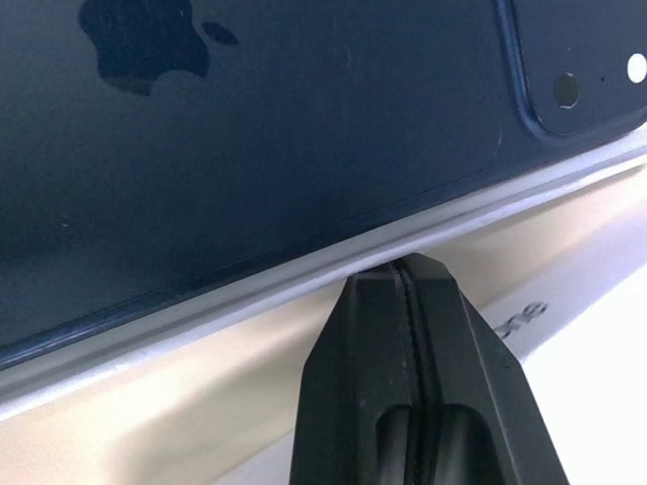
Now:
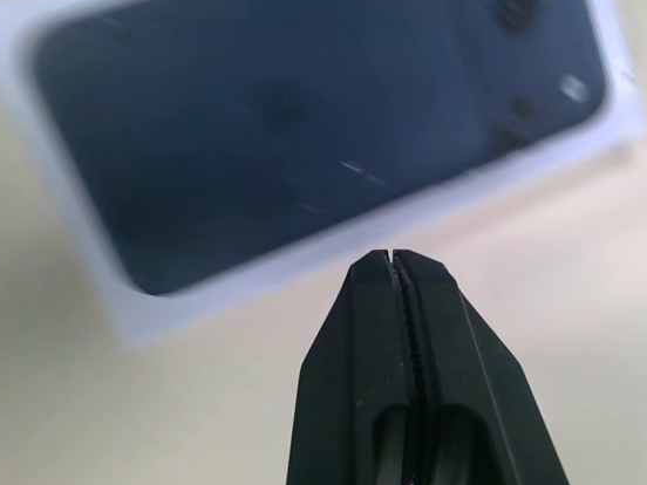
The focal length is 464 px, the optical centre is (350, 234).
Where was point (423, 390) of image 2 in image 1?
on the gripper
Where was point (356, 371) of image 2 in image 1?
on the gripper
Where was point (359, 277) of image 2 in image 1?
on the gripper
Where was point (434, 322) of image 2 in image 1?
on the gripper
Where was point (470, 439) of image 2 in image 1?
on the gripper
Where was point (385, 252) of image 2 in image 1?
moved
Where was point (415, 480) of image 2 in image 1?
on the gripper
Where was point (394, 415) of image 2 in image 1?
on the gripper
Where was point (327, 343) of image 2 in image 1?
on the gripper
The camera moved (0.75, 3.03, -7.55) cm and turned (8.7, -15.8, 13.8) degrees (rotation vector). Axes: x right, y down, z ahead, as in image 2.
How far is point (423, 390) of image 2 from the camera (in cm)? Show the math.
Match in image 1: it moves with the camera, so can't triangulate
Depth ≈ 6.1 cm
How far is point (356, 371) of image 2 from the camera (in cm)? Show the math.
Match in image 1: it moves with the camera, so can't triangulate
Depth ≈ 6.2 cm
